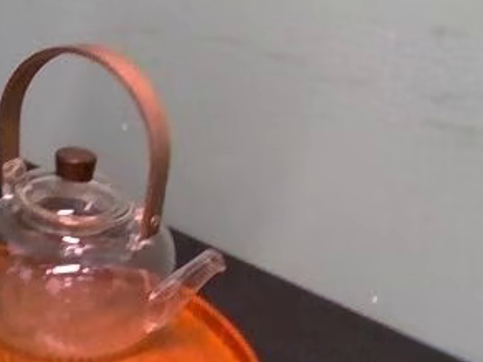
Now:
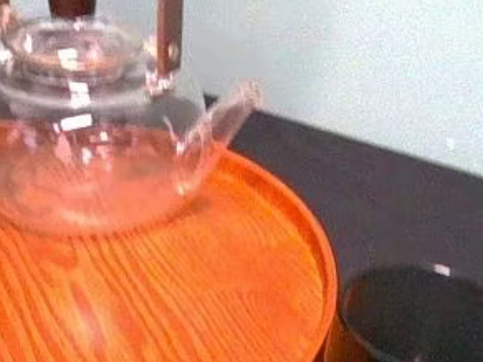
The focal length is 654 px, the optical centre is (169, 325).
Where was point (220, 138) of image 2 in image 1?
[187, 287]
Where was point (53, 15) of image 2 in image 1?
[58, 175]
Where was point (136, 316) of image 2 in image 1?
out of view
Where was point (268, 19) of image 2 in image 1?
[232, 174]
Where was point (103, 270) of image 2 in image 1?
out of view
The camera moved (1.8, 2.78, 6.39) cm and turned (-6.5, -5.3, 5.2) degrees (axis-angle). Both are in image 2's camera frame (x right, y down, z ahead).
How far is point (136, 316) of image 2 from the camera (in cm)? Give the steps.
Same point in image 1: out of view, so can't triangulate
Depth ≈ 31.4 cm
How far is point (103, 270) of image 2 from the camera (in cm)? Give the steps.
Same point in image 1: out of view, so can't triangulate
Depth ≈ 34.5 cm
